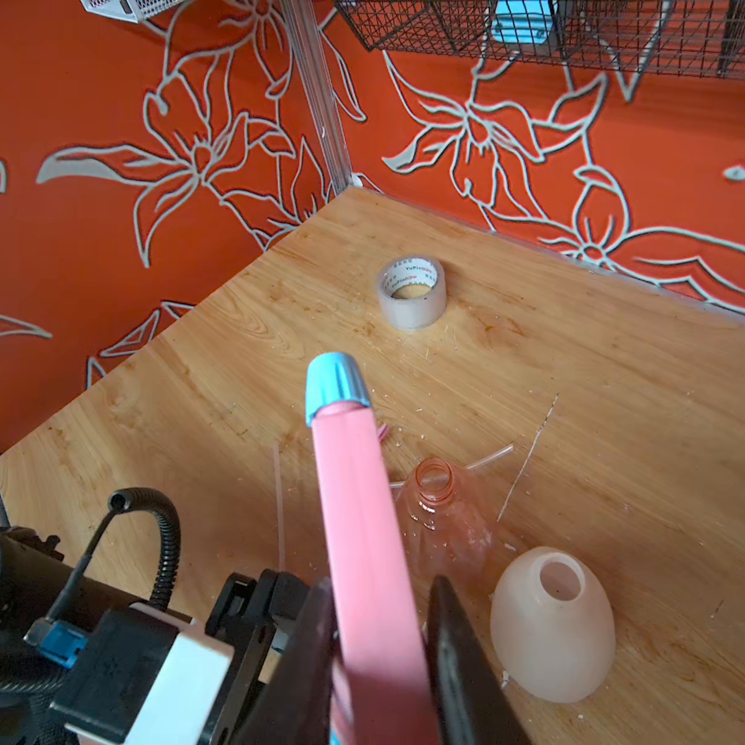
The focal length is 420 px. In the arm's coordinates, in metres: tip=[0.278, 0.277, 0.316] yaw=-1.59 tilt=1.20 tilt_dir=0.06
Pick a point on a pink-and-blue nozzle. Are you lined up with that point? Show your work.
Pink-and-blue nozzle: pixel (354, 492)
Going straight down, the gripper lands at: (386, 601)
Error right in the image ≈ -0.003 m
Error up in the image ≈ 0.015 m
Image right, in the arm's axes = (cos(yaw), sin(yaw)) = (cos(-1.59), sin(-1.59)) = (-0.019, -1.000)
Image up, in the arm's axes = (-sin(yaw), cos(yaw)) = (1.000, -0.019)
Move = error right × image right + error up × image up = -0.003 × (-0.019, -1.000) + 0.015 × (1.000, -0.019) = (0.015, 0.003) m
Goal = tip + move = (0.278, 0.277) + (0.015, 0.003) = (0.293, 0.280) m
Distance to move = √(0.015² + 0.003²) = 0.015 m
Lined up (within 0.02 m)? 0.015 < 0.02, so yes
